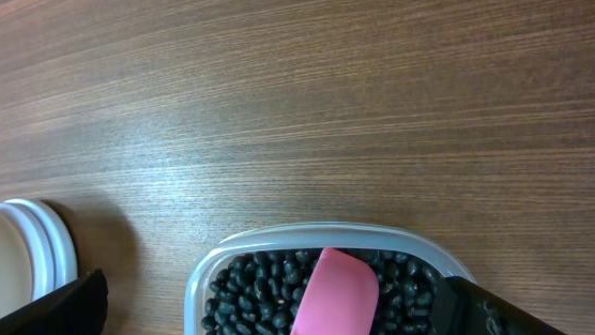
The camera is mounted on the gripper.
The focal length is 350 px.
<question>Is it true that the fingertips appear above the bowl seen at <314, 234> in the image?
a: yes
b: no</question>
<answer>b</answer>
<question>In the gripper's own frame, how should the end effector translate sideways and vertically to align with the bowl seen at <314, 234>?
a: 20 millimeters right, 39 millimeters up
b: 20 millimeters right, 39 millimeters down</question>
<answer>b</answer>
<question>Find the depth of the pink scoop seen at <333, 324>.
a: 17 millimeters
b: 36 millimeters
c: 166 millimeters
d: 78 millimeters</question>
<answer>c</answer>
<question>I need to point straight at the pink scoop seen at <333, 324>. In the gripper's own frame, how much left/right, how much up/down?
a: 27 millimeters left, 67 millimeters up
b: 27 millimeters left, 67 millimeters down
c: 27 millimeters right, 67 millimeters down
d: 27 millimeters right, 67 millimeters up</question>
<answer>c</answer>
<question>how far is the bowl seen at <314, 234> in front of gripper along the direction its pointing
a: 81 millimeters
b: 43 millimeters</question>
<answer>a</answer>
